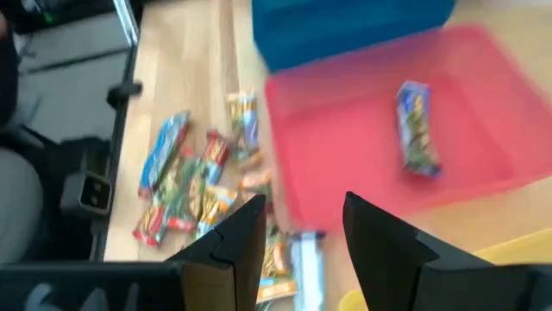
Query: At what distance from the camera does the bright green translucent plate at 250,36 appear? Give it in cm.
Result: I don't see any bright green translucent plate in this image.
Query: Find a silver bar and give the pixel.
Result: 302,258
